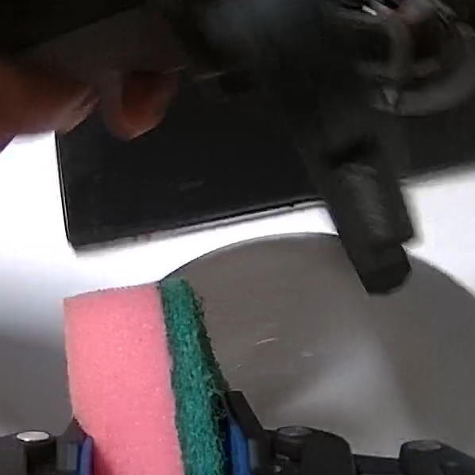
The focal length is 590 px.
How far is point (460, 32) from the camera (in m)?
0.394
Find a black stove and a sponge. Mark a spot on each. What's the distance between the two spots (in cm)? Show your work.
Black stove: pixel (219, 159), depth ≈ 34.0 cm
Sponge: pixel (144, 381), depth ≈ 11.7 cm
Offset across the image ≈ 9.2 cm
Depth offset = 34.0 − 11.7 = 22.3 cm
Total distance = √(offset across the image² + depth offset²) = √(9.2² + 22.3²) = 24.1 cm
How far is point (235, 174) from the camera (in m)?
0.332
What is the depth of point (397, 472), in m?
0.088
